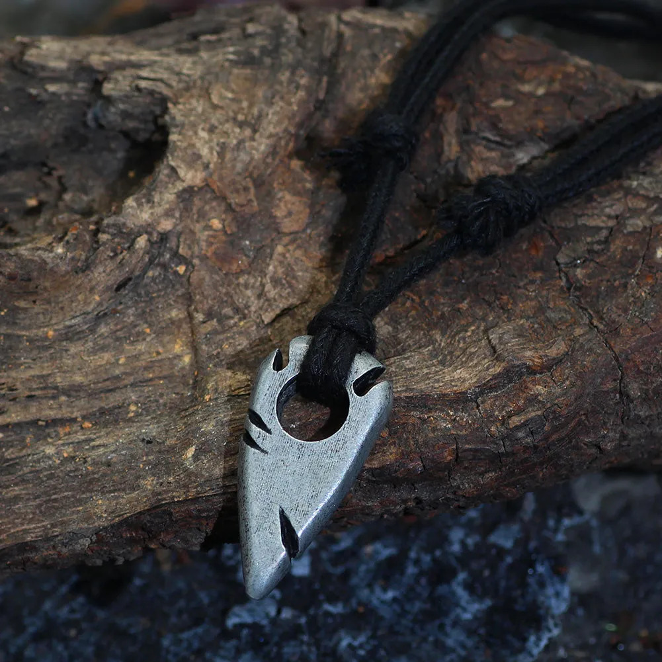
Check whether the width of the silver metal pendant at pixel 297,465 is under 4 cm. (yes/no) yes
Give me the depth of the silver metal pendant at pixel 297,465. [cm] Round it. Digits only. 16
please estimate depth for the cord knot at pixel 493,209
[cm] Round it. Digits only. 18
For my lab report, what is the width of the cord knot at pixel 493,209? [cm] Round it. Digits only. 1
